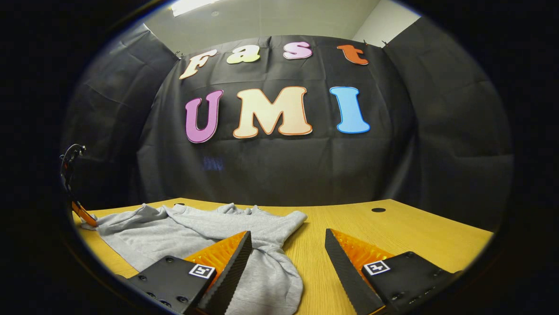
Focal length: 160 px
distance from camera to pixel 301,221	40.5 centimeters
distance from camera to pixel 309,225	41.7 centimeters
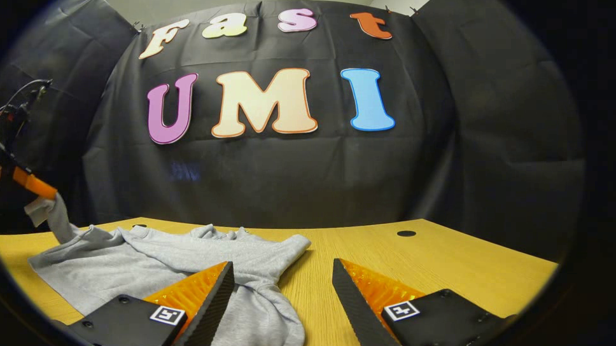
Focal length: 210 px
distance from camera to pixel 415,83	67.9 centimeters
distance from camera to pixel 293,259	36.5 centimeters
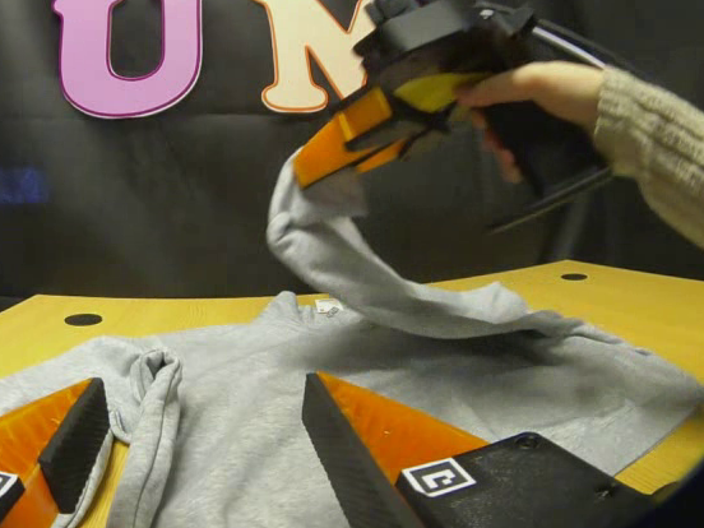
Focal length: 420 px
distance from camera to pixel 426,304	32.0 centimeters
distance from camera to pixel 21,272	52.3 centimeters
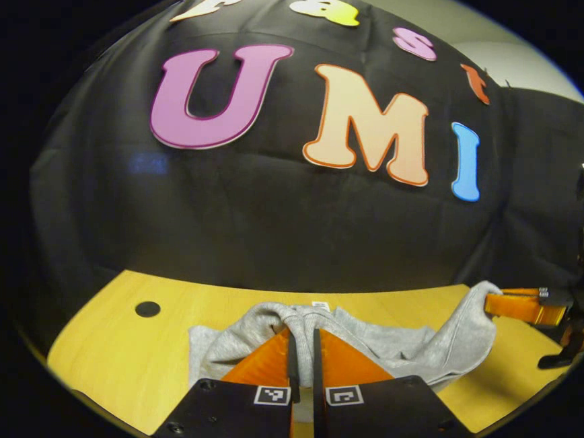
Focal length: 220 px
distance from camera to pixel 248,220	43.4 centimeters
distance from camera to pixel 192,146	37.2 centimeters
